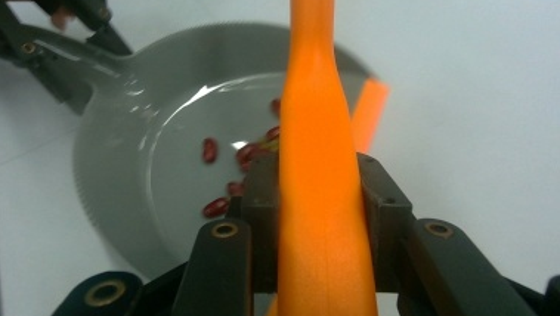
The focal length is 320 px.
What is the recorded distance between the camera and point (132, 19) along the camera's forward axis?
294 mm

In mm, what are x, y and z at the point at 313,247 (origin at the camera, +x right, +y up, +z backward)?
(8, -21, -76)

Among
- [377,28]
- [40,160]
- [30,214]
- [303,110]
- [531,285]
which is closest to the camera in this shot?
[303,110]

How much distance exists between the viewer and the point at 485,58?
0.771 feet

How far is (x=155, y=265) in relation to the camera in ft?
0.548

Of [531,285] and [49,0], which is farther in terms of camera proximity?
[49,0]

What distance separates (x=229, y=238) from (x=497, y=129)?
20.2cm

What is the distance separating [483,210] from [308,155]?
0.133 metres

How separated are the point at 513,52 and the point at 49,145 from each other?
0.340 m

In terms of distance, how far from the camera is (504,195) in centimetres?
17.6

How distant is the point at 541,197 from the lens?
0.570 feet

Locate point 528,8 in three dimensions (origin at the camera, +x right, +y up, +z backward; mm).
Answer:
(206, 124, -263)

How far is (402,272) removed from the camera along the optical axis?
0.075m

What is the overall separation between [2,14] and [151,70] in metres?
0.076

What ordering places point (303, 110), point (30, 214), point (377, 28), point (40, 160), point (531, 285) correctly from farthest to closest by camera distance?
1. point (377, 28)
2. point (40, 160)
3. point (30, 214)
4. point (531, 285)
5. point (303, 110)

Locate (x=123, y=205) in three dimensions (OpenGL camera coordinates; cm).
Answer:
(-8.9, -2.7, -18.2)

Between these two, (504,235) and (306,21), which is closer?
(306,21)

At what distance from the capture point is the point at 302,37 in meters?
0.122

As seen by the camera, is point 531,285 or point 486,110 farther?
point 486,110

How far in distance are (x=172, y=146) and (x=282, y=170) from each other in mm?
140

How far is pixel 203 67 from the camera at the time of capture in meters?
0.232

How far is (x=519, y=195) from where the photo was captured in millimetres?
175
